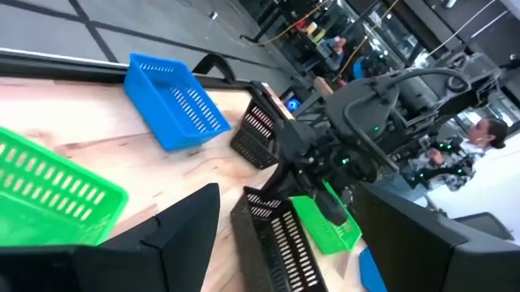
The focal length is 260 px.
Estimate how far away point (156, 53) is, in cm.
224.1
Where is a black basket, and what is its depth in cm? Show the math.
Position in the image: (279, 266)
Endpoints: (239, 256), (305, 236)
Apparent size = √((305 − 239)² + (256 − 236)²) = 69 px
Physical size ≈ 10.1 cm
Depth = focal length × physical size ÷ apparent size = 260 × 10.1 ÷ 69 = 38.1 cm
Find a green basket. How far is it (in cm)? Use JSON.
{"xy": [62, 205], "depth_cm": 23.3}
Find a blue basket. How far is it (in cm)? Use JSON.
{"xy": [163, 110], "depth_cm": 36.1}
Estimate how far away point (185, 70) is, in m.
0.460
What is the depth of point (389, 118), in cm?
33.1
